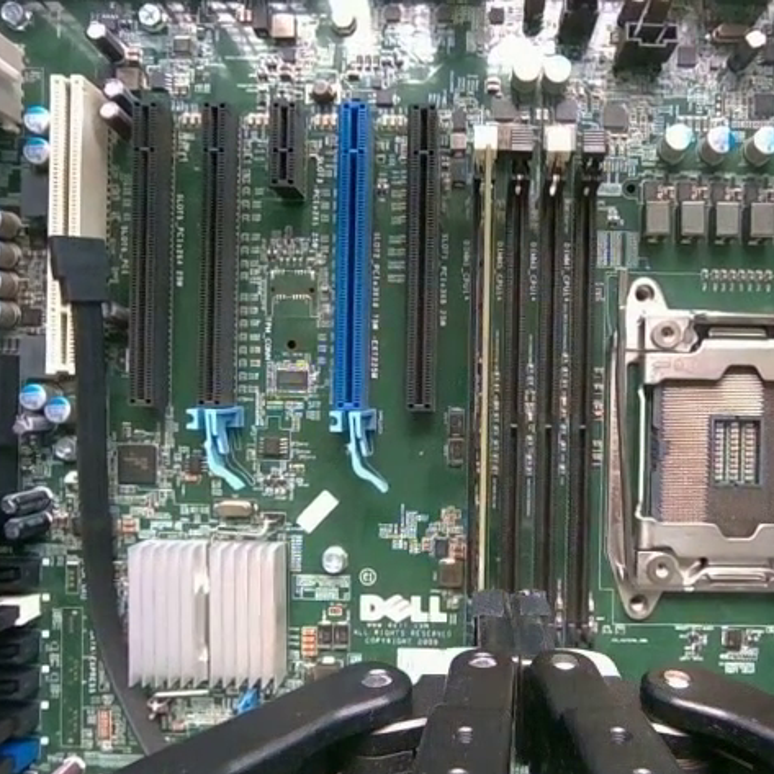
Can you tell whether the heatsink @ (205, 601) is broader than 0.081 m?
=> No
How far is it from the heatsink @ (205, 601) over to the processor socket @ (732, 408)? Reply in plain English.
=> The estimated distance from the processor socket @ (732, 408) to the heatsink @ (205, 601) is 0.167 m.
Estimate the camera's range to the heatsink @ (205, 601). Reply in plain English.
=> Looking through the camera, the heatsink @ (205, 601) is about 0.190 m away.
